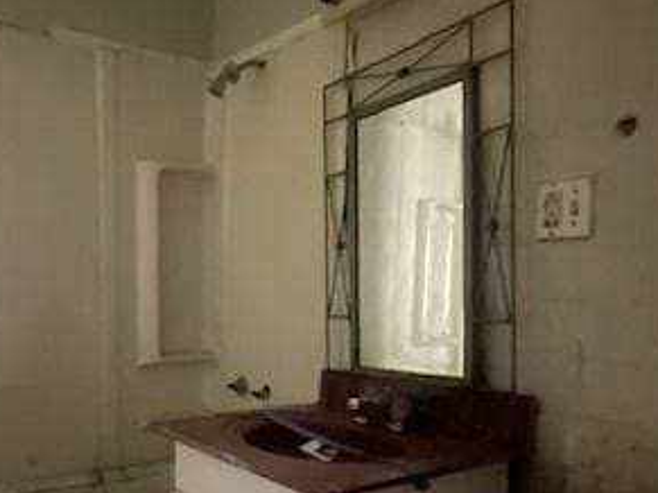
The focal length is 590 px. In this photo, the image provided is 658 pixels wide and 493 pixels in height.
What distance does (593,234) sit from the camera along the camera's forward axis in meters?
1.16

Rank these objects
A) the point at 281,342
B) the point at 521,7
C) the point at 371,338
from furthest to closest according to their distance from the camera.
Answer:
the point at 281,342 → the point at 371,338 → the point at 521,7

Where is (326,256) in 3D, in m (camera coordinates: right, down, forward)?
(-0.01, 0.04, 1.73)

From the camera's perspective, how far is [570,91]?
1.22 m

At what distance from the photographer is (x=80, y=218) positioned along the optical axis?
203 centimetres

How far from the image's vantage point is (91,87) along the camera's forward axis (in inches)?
82.0

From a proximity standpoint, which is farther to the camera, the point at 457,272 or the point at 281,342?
the point at 281,342

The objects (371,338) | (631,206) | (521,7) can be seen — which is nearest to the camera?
(631,206)

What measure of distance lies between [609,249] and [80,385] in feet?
5.63

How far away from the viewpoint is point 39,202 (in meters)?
1.95

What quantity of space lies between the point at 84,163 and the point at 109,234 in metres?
0.25

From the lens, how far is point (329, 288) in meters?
1.71

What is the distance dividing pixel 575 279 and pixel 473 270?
22 centimetres

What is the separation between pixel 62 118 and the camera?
2011 millimetres

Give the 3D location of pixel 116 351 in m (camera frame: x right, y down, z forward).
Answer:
(-0.79, 0.40, 2.08)

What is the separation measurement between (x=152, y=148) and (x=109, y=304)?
1.97ft

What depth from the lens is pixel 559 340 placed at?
1196 millimetres

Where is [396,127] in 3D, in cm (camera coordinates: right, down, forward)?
(17, -29, 156)

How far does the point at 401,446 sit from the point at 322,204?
0.79 metres

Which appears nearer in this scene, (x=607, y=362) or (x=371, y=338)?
(x=607, y=362)

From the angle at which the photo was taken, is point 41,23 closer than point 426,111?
No

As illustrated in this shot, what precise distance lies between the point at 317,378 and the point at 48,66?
4.51ft

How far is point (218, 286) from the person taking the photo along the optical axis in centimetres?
225
